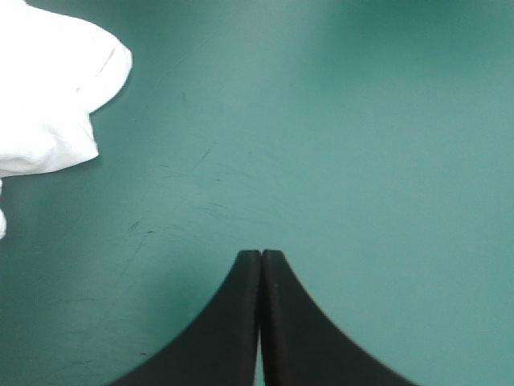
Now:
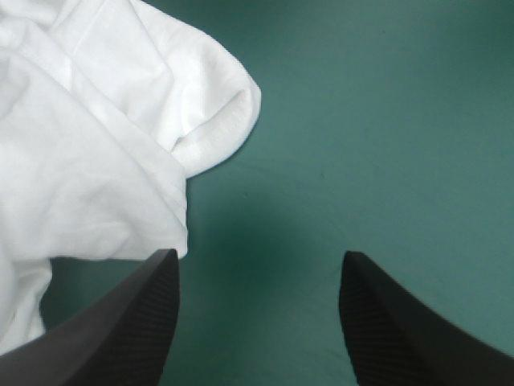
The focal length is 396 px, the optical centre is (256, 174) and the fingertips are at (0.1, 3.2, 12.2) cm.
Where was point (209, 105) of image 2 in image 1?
[96, 65]
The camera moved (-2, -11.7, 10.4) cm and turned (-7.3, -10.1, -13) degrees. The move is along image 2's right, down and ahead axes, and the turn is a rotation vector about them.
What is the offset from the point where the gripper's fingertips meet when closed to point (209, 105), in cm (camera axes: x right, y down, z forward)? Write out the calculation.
In image 1: (96, 65)
Lens distortion: small
Without the rotation = (96, 65) rotated by (7.3, 10.1, 13) degrees = (200, -10)
Parallax in y = -10 − 105 = -115 px
Pixels from centre = -10 − 174 = -184 px
Depth = (focal length × move down − pixels from centre × move ahead) ÷ parallax = (396 × (-11.7) − (-184) × 10.4) ÷ (-115) = (-4633.2 − (-1913.6)) ÷ (-115) = -2719.6 ÷ (-115) = 23.6 cm
Right of the camera = (x − centre x) × depth ÷ focal length = (209 − 256) × 23.6 ÷ 396 = -2.8 cm
Down from the camera = (y − centre y) × depth ÷ focal length = (105 − 174) × 23.6 ÷ 396 = -4.1 cm
From the fingertips = (right, down, depth) − fingertips = (-2.8, -4.1, 23.6) − (0.1, 3.2, 12.2) = (-2.9, -7.3, 11.4) cm
Is that point where the fingertips would close? no
